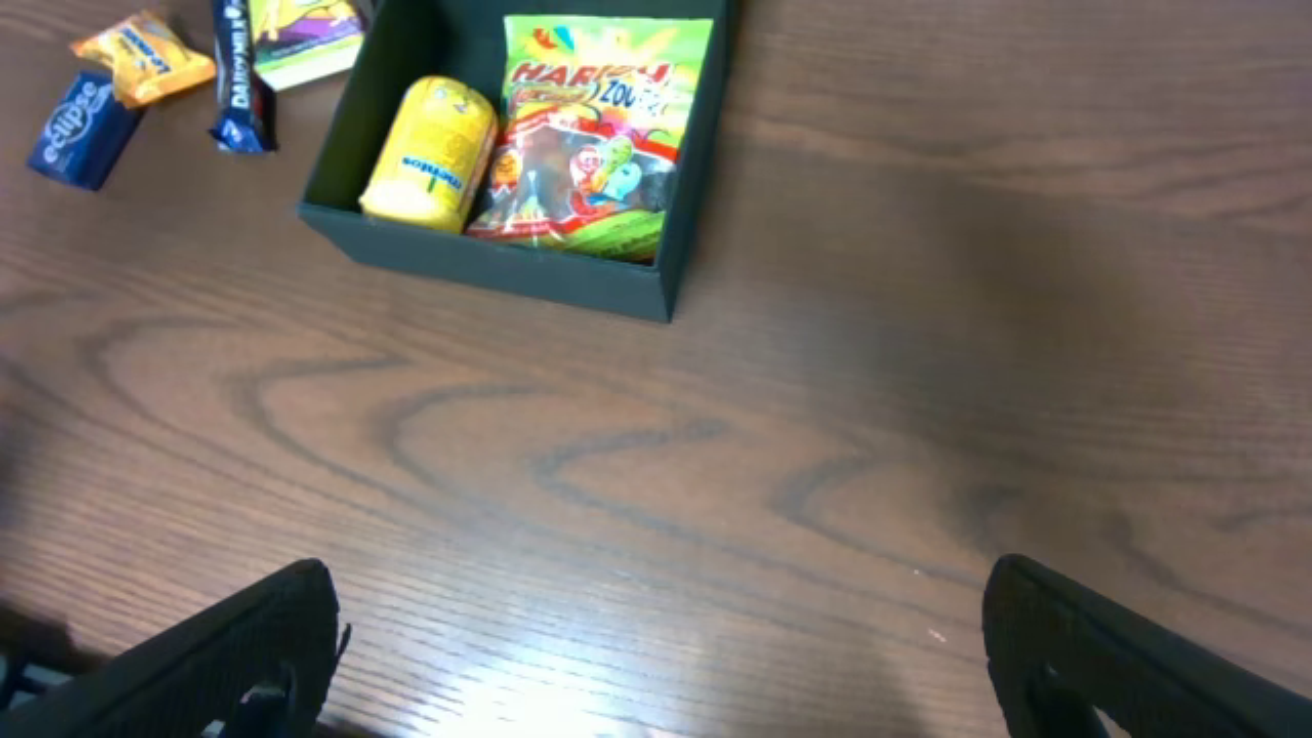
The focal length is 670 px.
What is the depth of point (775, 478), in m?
0.367
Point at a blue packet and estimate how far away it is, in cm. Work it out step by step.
Pixel: (89, 130)
Endpoints: (59, 179), (112, 89)
Span in pixels = √((112 − 59)² + (179 − 89)²) = 104 px
Real span ≈ 7.0 cm
Distance = focal length × real span / span in pixels = 670 × 7.0 / 104 = 45.1 cm
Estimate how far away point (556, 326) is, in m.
0.399
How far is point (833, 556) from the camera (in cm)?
35.5
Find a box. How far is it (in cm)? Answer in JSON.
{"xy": [435, 37], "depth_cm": 43.5}
